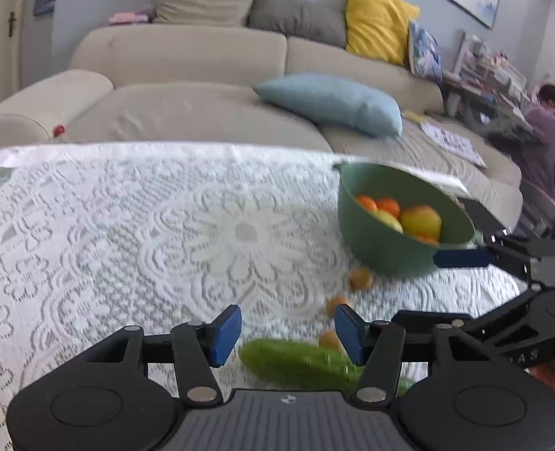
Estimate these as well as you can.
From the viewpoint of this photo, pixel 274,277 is 0.302 m away.
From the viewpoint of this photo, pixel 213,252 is 0.314 m away.
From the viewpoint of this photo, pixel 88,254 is 0.270 m away.
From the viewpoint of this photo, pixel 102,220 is 0.318 m away.
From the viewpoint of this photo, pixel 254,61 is 1.111 m away.
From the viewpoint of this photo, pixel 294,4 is 1.073 m away.
